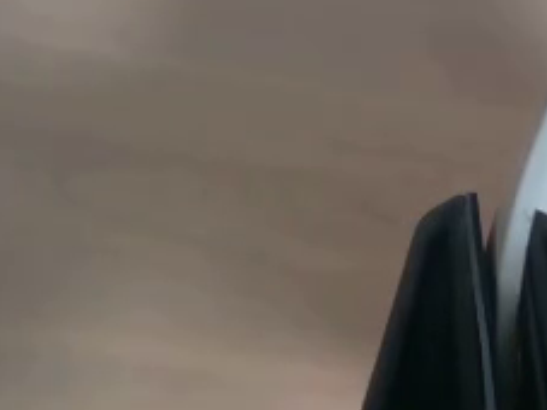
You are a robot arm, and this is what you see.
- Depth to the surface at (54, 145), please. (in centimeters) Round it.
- 20 cm.
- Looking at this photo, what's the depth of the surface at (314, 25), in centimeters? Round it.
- 23 cm.
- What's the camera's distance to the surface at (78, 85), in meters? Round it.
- 0.21 m.
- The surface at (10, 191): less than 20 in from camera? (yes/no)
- Yes.
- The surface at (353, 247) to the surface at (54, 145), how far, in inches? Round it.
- 3 in.
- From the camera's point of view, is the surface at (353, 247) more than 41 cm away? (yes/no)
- No.
